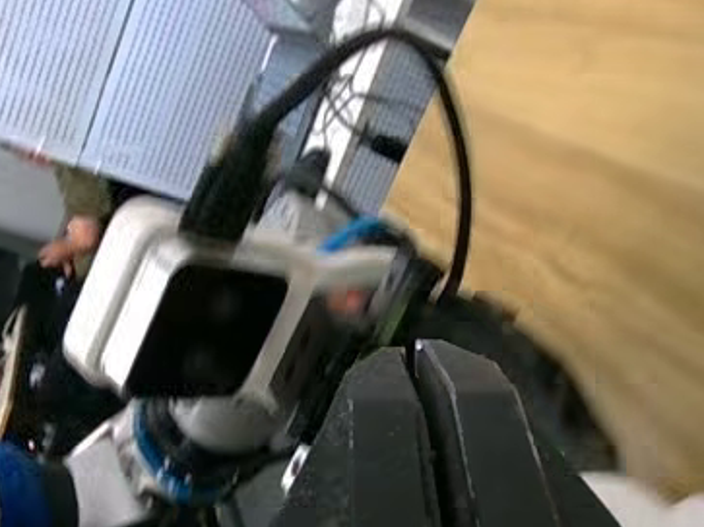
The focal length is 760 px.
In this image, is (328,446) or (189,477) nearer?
(328,446)

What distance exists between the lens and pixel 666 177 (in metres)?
0.407

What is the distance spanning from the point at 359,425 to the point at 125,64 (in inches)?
65.72

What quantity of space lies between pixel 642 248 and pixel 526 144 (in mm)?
155

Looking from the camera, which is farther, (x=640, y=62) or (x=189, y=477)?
(x=640, y=62)

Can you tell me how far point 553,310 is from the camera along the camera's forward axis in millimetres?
454

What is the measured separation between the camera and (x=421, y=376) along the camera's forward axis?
9.0 centimetres

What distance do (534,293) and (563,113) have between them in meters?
0.127

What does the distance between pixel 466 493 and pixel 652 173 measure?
0.390 metres

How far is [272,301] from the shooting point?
0.705 ft

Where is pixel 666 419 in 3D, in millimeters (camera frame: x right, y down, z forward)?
(150, 75, 357)

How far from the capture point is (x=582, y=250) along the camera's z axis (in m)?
0.448

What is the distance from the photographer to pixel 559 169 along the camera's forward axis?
1.622ft

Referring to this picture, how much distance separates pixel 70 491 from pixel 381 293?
0.774 feet

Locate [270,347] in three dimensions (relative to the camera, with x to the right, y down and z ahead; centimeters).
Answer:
(-2.4, 2.5, 22.2)

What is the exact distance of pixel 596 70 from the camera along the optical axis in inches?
19.38

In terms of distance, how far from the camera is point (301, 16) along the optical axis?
1.077m

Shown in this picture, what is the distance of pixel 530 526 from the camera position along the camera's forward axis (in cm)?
6.3

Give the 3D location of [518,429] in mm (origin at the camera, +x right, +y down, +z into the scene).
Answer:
(16, 16, 73)

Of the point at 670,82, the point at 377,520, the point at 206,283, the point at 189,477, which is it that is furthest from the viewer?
the point at 670,82

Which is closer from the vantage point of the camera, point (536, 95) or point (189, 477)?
point (189, 477)

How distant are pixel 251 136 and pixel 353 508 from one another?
0.477 ft

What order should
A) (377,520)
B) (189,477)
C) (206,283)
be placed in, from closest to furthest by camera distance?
(377,520) → (206,283) → (189,477)
